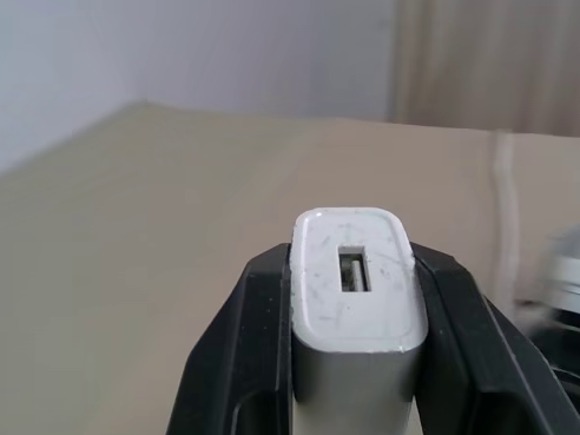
### If I'm looking through this camera, how far away is the white charger at pixel 354,322 (inches)?
About 2.8 inches from the camera.

### If I'm looking through this camera, how far away is pixel 333,267 (inches)?
About 3.2 inches from the camera.

### If I'm looking through this camera, how far away is pixel 355,367 (inches)?
About 2.7 inches from the camera.

### If I'm looking through this camera, how far away is pixel 553,27 (inches)?
About 49.6 inches from the camera.

